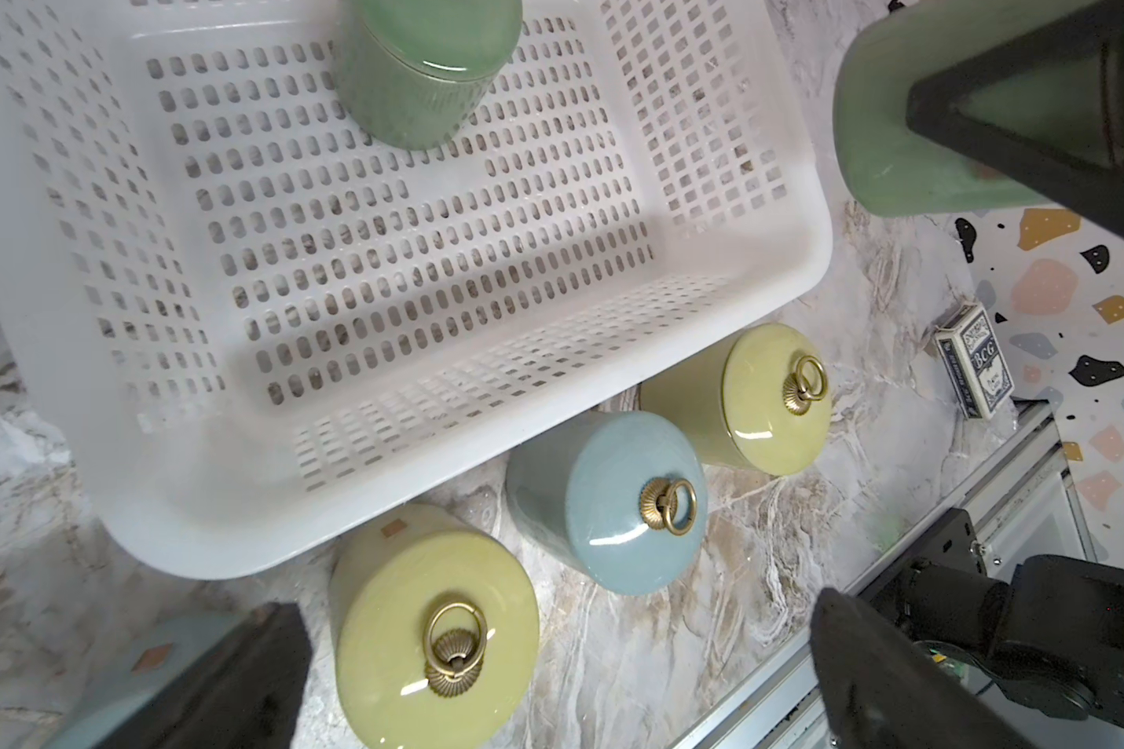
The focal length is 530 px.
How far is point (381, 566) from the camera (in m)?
0.196
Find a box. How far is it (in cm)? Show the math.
Position in the image: (975, 360)
Endpoints: (954, 314), (995, 410)
Span in pixels = √((995 − 954)² + (410 − 314)²) = 104 px
Actual span ≈ 9.6 cm
Distance = focal length × actual span / span in pixels = 530 × 9.6 / 104 = 48.9 cm
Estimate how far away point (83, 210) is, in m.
0.185
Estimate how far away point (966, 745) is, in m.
0.061
